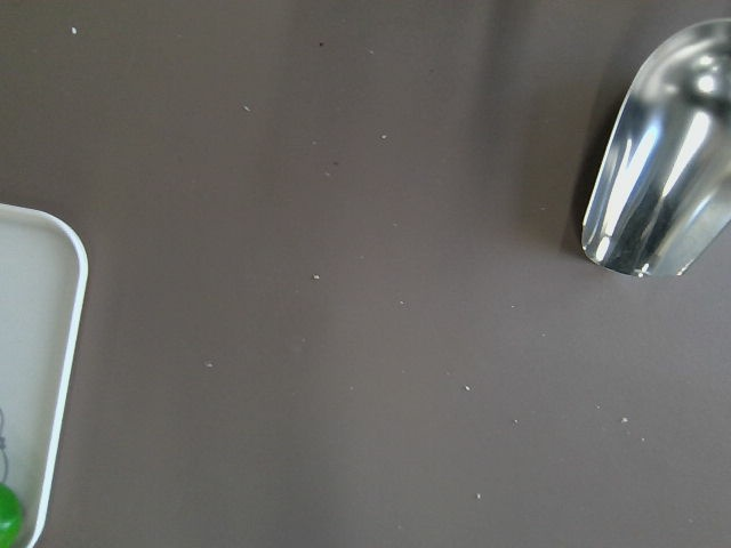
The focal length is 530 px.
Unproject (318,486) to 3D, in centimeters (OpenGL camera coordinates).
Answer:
(-3.1, -13.4, -33.0)

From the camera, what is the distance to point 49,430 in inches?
12.68

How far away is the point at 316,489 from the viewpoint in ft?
1.083

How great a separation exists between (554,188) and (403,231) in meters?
0.097

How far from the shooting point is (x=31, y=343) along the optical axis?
0.321 meters

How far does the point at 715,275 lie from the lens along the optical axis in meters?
0.333

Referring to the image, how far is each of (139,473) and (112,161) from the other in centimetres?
19.3

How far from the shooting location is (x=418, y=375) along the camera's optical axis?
0.330 m

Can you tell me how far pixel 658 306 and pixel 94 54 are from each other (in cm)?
38.2

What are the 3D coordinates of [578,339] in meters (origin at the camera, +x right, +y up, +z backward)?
(0.133, -0.042, -0.332)

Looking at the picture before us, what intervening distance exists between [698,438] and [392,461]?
19.6cm

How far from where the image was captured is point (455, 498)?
1.090 feet

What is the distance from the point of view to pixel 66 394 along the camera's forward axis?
32.5cm

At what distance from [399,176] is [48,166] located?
0.214 m

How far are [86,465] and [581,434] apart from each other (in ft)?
1.017

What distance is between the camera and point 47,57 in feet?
1.047

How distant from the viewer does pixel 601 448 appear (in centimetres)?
33.4

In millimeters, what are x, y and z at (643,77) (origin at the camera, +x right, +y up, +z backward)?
(154, 109, -294)
